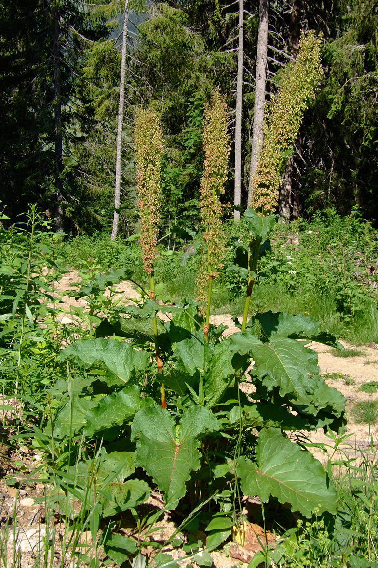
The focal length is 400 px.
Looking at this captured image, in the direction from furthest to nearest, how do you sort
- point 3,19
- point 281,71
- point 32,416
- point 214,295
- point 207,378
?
point 3,19
point 281,71
point 214,295
point 32,416
point 207,378

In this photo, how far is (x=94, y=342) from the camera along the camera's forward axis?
231 centimetres

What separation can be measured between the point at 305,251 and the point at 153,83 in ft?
44.6

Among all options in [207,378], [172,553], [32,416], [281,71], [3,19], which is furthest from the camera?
[3,19]

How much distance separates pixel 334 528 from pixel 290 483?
0.29 m

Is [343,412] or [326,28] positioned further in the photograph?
[326,28]

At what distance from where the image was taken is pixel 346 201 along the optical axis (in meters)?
15.8

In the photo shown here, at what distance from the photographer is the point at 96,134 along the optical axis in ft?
64.5

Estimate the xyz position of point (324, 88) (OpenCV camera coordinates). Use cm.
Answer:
(435, -627, 1287)

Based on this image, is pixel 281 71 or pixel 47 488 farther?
pixel 281 71

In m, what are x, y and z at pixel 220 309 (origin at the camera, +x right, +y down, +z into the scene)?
(0.55, 0.45, 6.96)

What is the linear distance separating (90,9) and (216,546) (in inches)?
860

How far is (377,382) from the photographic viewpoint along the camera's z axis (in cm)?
439

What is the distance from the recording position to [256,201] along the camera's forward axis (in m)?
2.07

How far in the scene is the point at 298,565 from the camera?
1652 mm

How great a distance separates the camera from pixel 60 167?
18.2 m

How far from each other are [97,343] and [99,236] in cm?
1651

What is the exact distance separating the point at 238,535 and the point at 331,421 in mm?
743

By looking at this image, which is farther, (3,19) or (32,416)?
(3,19)

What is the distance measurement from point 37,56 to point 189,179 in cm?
902

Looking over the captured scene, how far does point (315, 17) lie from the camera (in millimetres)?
14945

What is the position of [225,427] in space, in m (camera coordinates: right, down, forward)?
(0.18, 0.71, 1.99)

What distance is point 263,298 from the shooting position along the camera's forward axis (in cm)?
690
